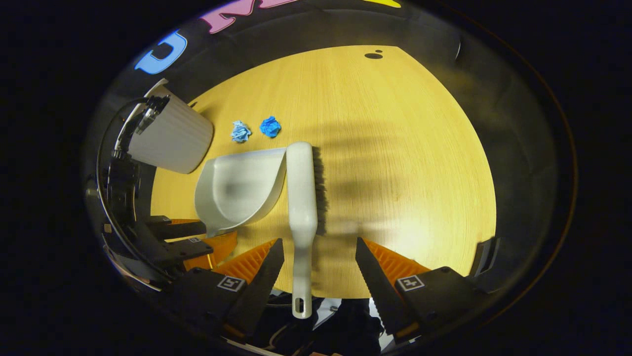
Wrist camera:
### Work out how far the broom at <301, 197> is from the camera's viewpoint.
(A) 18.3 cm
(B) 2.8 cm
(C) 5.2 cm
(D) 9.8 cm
(A)

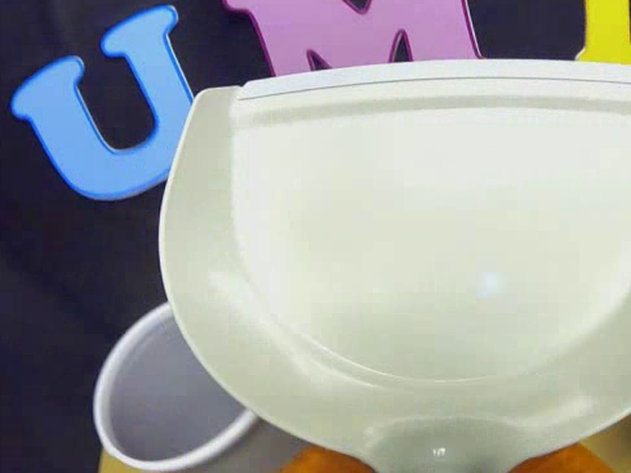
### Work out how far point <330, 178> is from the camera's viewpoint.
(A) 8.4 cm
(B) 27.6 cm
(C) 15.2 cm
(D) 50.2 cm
(C)

